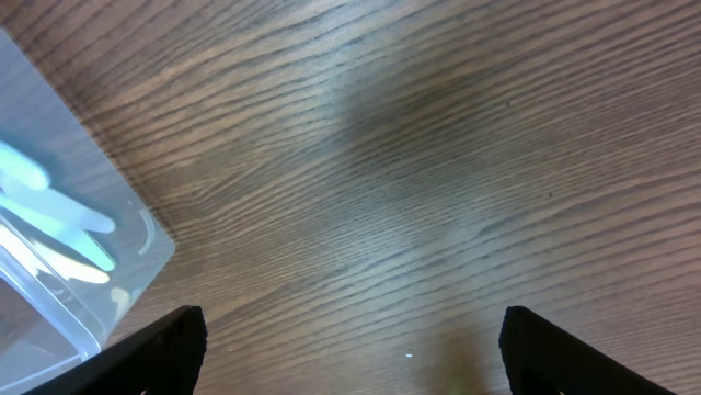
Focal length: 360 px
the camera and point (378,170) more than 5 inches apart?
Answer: Yes
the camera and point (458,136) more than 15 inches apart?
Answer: No
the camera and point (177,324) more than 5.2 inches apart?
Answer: No
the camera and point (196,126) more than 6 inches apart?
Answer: Yes
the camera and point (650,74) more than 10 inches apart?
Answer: No
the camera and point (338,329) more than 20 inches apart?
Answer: No
